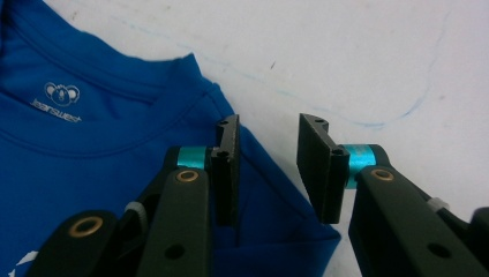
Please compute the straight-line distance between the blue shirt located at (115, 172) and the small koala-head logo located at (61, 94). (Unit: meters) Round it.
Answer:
0.05 meters.
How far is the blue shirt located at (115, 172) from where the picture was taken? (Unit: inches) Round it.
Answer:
4 inches.
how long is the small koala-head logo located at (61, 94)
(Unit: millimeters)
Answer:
18 millimeters.
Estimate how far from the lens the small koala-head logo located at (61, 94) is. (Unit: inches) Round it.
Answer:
5 inches.
